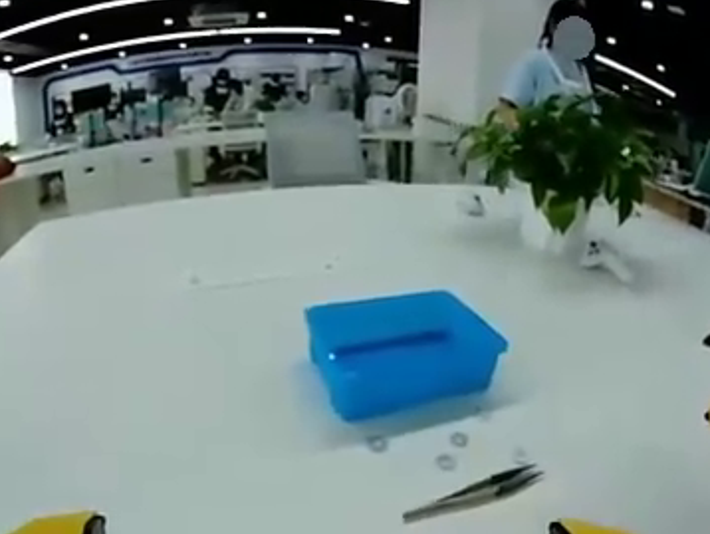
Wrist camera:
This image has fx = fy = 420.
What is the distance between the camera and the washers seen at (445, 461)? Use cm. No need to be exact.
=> Approx. 30 cm.
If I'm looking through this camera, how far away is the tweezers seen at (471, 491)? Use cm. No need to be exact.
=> Approx. 27 cm.
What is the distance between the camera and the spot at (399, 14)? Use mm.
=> Approx. 5027 mm.
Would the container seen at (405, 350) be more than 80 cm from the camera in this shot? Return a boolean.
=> False
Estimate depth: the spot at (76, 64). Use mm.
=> Approx. 4514 mm.
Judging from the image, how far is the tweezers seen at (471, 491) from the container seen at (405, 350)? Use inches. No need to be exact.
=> Approx. 7 in.
